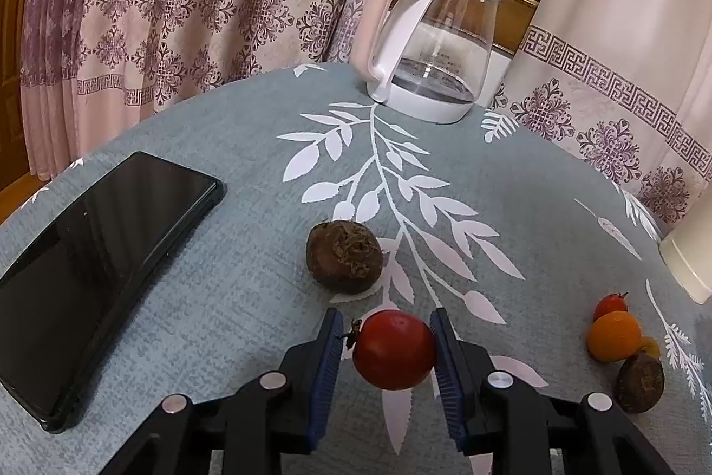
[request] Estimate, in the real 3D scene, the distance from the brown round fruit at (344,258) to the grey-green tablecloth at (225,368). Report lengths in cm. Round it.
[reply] I'd say 8 cm.
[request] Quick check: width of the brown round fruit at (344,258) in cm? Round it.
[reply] It's about 4 cm across.
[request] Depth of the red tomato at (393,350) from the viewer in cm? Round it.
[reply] About 10 cm from the camera.
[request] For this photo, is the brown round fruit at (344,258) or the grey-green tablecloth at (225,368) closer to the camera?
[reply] The grey-green tablecloth sits closer.
